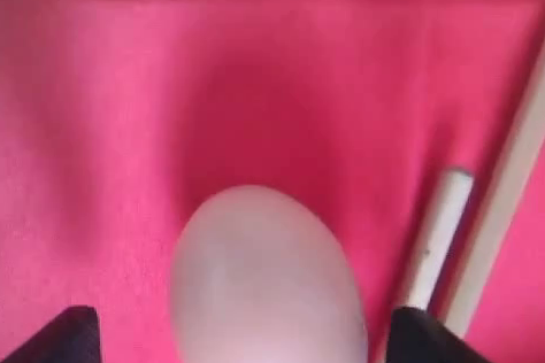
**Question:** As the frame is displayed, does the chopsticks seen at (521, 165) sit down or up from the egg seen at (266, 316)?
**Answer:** Up.

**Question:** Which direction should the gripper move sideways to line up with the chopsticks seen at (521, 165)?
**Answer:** Right.

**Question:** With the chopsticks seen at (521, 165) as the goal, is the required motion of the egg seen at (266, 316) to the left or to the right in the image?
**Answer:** Right.

